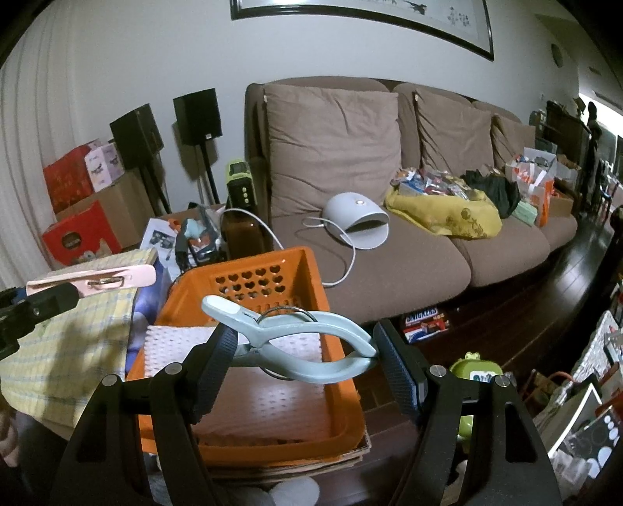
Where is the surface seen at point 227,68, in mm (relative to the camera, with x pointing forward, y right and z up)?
(793, -355, 863)

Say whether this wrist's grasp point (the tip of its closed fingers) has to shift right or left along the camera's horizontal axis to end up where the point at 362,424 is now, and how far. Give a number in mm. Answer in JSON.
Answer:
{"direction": "right", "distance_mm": 38}

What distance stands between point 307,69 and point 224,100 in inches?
16.22

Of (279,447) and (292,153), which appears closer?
(279,447)

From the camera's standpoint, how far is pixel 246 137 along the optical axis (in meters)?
1.019

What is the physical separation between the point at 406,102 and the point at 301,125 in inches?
20.75

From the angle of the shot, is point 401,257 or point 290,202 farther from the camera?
point 290,202

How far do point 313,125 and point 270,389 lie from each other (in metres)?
0.835

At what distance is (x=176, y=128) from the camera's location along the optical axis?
90.6 cm

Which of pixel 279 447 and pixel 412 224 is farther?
pixel 412 224

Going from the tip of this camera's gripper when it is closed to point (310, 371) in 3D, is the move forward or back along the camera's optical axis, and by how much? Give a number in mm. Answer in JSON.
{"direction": "back", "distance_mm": 23}

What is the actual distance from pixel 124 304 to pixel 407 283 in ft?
2.015

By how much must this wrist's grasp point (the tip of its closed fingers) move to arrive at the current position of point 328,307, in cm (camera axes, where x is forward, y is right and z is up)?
(13.1, 2.4, -1.8)

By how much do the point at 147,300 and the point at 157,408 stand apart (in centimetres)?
35.8

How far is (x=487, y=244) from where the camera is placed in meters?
0.628

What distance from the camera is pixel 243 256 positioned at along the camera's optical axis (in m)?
0.497

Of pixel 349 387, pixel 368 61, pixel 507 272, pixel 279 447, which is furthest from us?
pixel 368 61

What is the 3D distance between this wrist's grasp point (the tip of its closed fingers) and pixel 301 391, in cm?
10.5

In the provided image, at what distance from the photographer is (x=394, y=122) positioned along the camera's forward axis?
0.835m

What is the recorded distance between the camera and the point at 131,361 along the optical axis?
23.3 centimetres

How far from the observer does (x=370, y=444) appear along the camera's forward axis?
189 mm

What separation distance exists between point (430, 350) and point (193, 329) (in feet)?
2.820

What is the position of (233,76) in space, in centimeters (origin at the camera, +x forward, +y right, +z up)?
(82.7, -32.6, 82.8)

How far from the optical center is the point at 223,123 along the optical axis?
0.957 metres

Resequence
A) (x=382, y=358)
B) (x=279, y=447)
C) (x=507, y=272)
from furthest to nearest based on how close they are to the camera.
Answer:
(x=507, y=272) → (x=279, y=447) → (x=382, y=358)

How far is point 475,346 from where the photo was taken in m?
0.749

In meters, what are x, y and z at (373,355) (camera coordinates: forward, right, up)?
(0.103, 0.032, -0.045)
